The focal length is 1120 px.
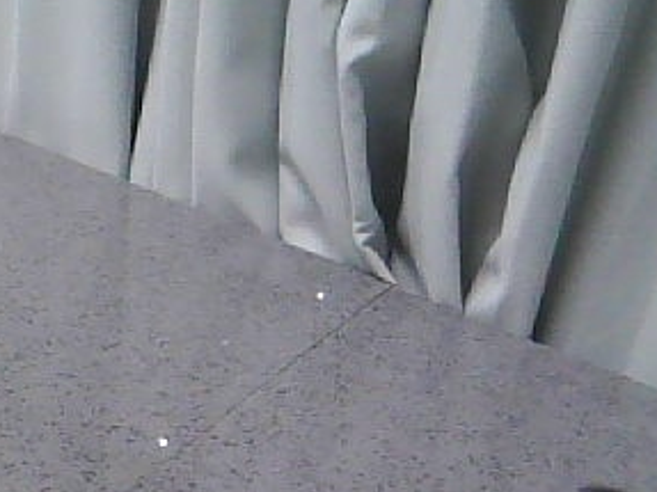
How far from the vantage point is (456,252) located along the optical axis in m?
0.649

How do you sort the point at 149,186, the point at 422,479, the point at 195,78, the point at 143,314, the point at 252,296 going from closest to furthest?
the point at 422,479 → the point at 143,314 → the point at 252,296 → the point at 195,78 → the point at 149,186

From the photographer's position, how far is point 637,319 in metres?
0.643

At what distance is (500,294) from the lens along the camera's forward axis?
64.1 centimetres

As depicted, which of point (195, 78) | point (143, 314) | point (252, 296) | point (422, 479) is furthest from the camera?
point (195, 78)

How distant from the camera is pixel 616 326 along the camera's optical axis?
64.9 centimetres

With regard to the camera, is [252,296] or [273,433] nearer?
[273,433]

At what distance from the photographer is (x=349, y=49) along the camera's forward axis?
2.021 ft

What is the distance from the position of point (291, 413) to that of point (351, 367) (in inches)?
2.40

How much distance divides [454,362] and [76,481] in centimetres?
23.2

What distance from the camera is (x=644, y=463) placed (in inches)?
21.58

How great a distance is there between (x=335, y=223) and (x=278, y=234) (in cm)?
4.7

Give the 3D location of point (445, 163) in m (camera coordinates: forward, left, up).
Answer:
(0.621, -0.064, 0.045)

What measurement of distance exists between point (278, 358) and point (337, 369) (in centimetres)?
3.1

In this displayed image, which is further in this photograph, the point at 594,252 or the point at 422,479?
the point at 594,252

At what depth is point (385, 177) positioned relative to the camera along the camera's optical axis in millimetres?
663

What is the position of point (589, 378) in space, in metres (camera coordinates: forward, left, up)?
(0.615, -0.140, -0.072)

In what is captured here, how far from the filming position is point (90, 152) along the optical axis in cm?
75.9

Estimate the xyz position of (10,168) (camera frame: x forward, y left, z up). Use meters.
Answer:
(0.732, 0.211, 0.052)

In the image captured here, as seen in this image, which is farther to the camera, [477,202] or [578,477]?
[477,202]

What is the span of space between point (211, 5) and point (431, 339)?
0.769 feet

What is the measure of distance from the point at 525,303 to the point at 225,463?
0.231m

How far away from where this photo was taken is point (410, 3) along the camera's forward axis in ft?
1.990
